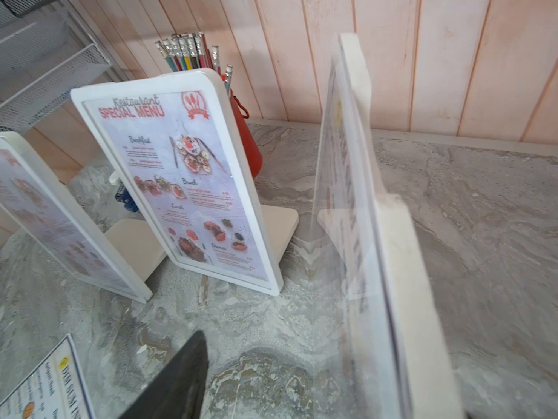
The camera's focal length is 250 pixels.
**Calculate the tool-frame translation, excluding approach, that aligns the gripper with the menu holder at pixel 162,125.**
10.4 centimetres left / 4.9 centimetres up

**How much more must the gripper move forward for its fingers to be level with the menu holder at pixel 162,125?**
13.7 centimetres

